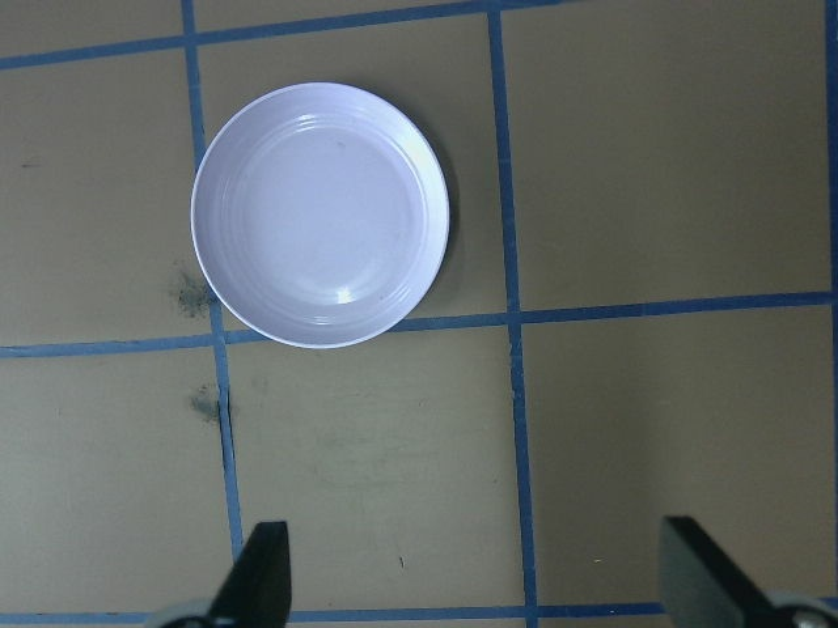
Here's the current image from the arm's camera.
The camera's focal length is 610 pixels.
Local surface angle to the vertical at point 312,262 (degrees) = 89°
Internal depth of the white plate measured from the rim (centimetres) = 2.3 cm
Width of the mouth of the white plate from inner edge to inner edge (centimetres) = 18.9 cm
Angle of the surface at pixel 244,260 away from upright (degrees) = 67°
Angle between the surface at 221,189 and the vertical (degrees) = 53°
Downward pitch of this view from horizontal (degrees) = 83°
